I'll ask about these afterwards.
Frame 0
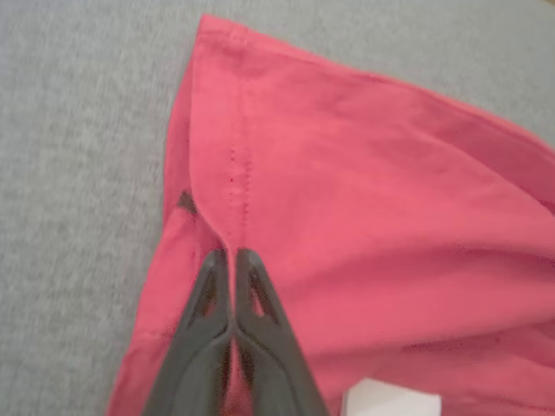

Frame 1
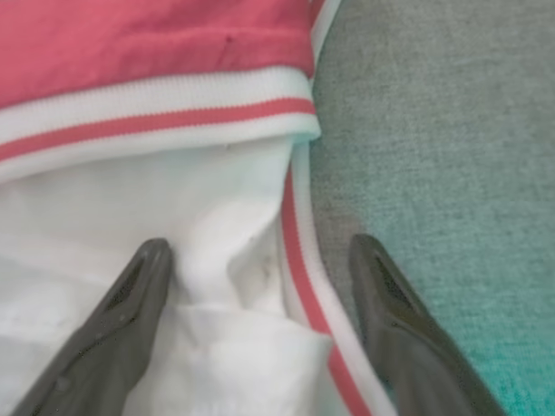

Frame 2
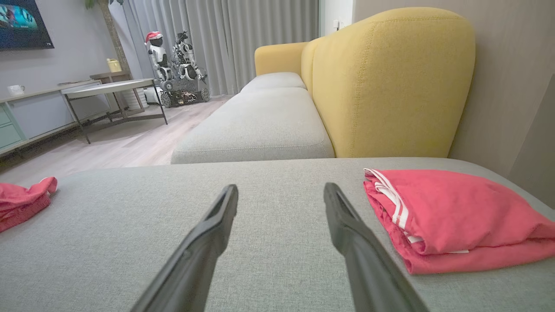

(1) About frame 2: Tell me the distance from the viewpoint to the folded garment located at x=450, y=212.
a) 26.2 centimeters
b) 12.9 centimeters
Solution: a
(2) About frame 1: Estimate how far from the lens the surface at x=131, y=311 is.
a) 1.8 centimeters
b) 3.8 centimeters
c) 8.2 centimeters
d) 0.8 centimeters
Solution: c
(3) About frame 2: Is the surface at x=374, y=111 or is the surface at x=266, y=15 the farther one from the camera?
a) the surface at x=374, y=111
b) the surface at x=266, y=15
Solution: b
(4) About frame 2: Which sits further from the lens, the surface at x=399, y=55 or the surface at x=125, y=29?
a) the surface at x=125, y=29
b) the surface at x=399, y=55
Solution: a
